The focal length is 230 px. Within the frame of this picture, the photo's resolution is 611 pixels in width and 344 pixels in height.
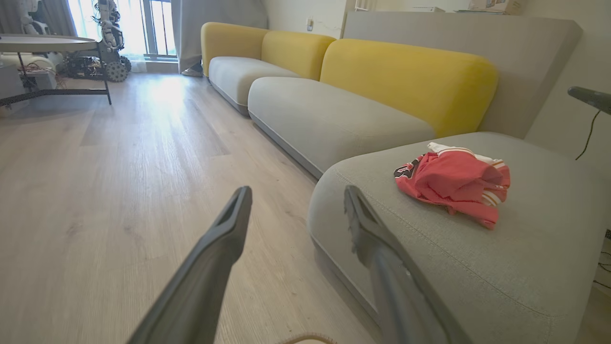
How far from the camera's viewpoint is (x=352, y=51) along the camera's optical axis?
1523mm

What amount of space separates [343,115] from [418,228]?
638 millimetres

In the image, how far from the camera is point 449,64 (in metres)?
1.065

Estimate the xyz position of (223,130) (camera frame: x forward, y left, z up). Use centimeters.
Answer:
(155.5, 53.5, 22.9)

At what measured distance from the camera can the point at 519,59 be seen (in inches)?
40.29

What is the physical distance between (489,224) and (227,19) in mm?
3333

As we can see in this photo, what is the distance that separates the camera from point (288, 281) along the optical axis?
670 millimetres

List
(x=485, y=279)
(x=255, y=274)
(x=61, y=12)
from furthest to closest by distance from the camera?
(x=61, y=12), (x=255, y=274), (x=485, y=279)

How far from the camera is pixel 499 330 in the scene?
32.6cm

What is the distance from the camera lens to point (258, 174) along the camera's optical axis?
1142 millimetres

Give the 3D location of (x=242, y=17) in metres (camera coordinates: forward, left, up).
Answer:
(2.909, 0.773, 1.855)

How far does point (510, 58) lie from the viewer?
105.2 cm

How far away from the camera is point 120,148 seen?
1.199 metres

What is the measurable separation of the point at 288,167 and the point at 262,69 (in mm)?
946

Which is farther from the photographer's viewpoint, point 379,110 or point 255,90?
point 255,90

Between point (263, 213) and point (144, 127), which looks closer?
point (263, 213)

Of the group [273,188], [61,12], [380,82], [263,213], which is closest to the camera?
[263,213]

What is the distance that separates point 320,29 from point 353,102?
1360 millimetres

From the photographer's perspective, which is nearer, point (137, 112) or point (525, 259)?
point (525, 259)

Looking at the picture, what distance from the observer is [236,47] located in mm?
2516

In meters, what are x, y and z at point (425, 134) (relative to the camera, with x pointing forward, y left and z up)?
(1.074, -0.563, 0.139)

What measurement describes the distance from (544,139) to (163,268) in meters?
1.795

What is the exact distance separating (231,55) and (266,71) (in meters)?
1.054
